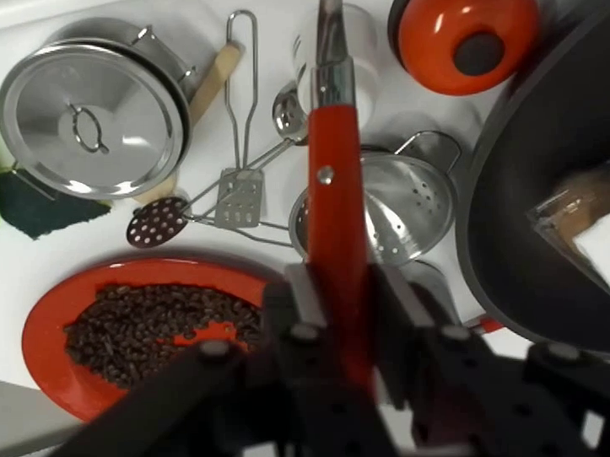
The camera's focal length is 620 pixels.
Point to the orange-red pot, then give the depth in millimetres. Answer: [466, 27], 304 millimeters
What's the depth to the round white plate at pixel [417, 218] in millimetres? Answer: I don't see any round white plate in this image.
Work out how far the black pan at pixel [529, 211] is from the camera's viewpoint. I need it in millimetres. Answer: Around 394 millimeters
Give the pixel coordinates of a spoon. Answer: [337, 186]
